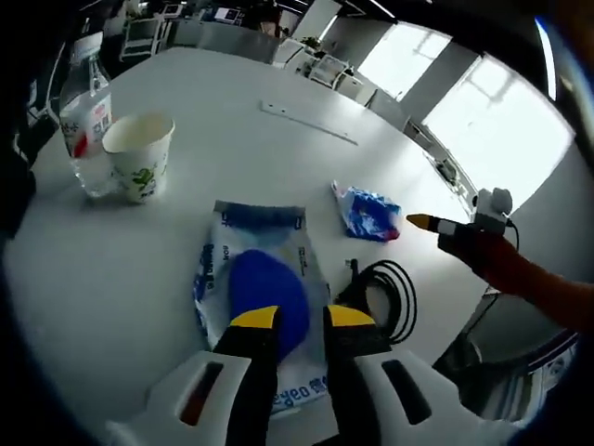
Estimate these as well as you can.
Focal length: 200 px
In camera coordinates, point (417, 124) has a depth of 2242 mm.
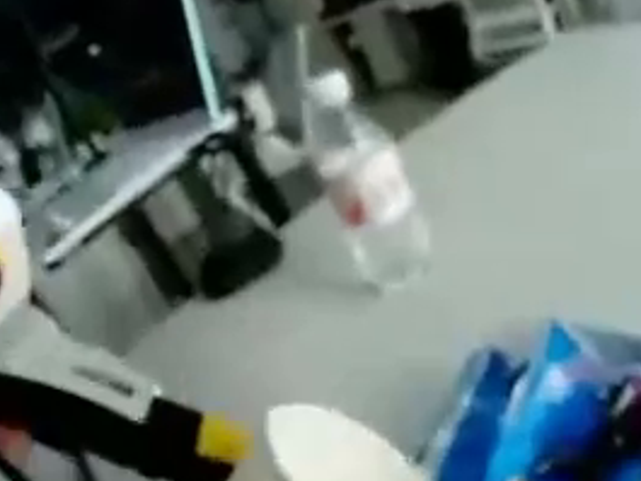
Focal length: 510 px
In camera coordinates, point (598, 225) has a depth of 369 mm.
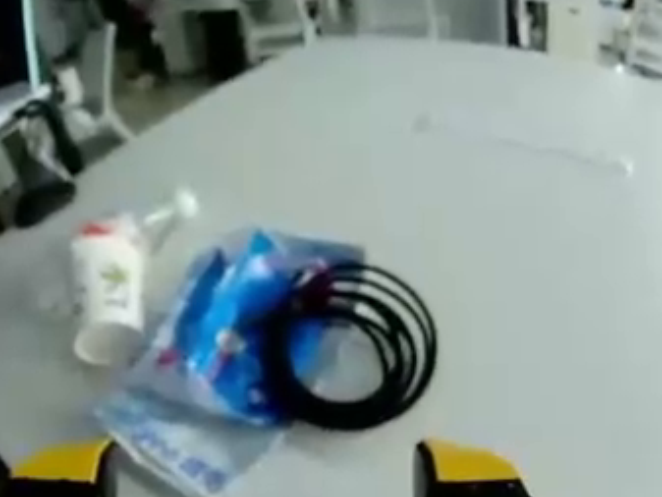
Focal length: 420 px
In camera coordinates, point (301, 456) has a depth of 215 mm.
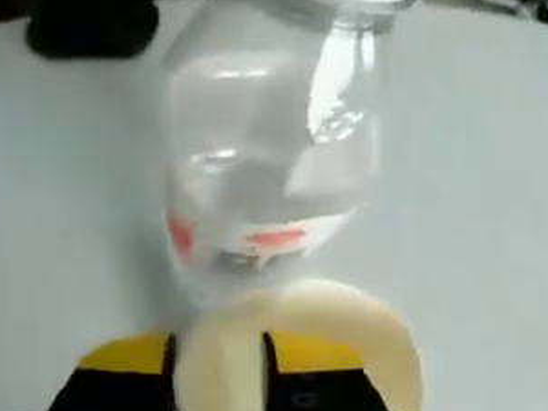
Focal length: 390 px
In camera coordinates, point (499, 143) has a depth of 283 mm.
